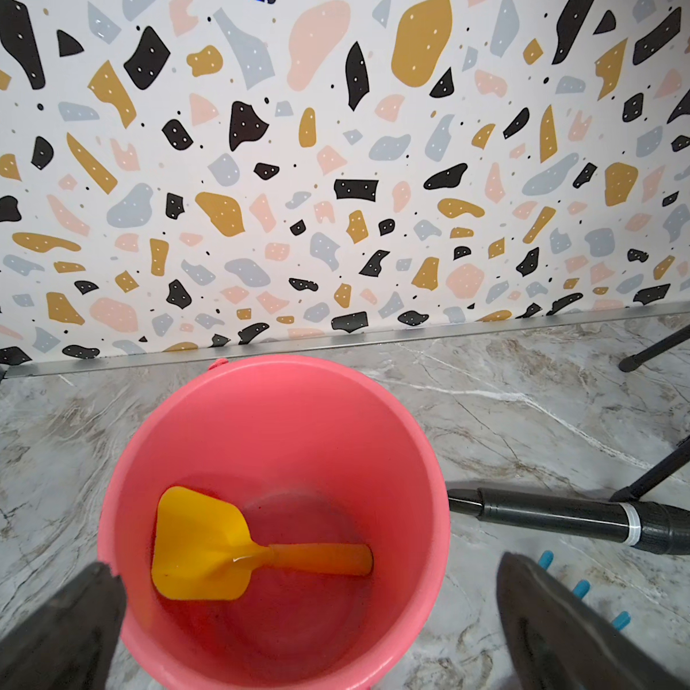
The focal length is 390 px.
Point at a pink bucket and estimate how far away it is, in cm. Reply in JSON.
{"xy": [285, 417], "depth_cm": 34.2}
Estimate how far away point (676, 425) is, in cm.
47.4
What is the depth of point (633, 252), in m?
0.562
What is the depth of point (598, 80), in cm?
40.4
